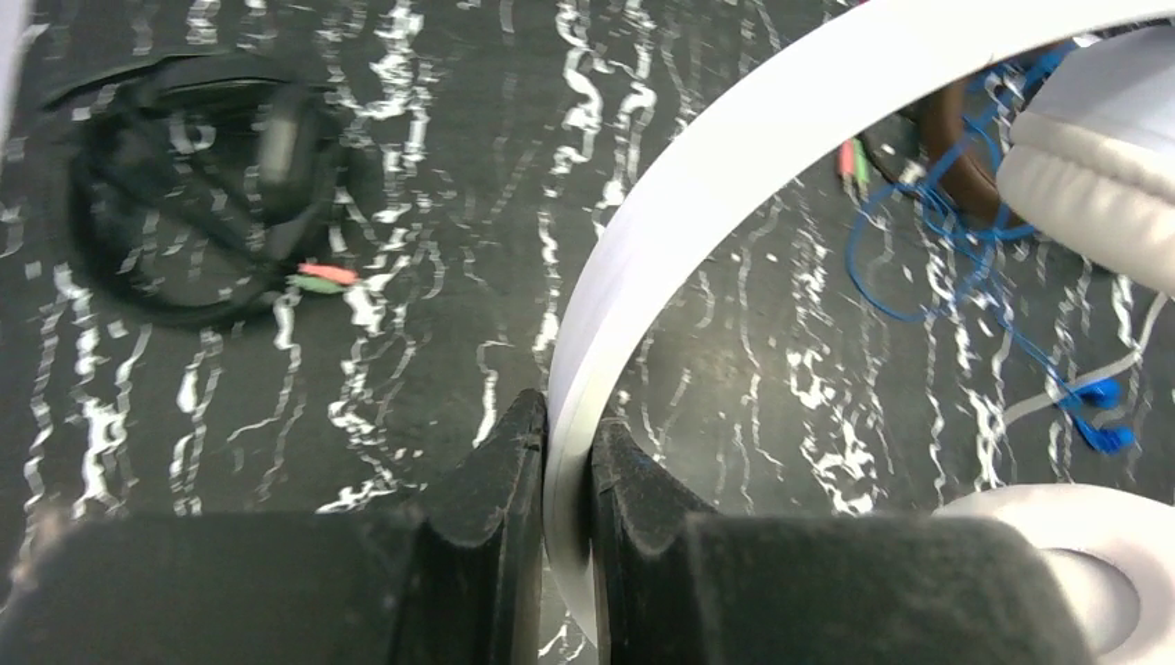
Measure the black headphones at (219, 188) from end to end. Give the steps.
Actual size ~ 17.3 cm
Edges: (60, 202), (338, 179)
Size in pixels = sqrt((338 - 60)**2 + (202 - 179)**2) = 279 px
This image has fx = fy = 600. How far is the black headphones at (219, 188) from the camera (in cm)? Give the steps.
Depth = focal length * actual size / size in pixels = 600 * 17.3 / 279 = 37.2 cm
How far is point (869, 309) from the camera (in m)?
0.43
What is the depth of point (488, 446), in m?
0.11
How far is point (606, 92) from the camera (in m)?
0.44
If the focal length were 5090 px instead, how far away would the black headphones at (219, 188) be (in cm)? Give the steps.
Depth = focal length * actual size / size in pixels = 5090 * 17.3 / 279 = 315.6 cm
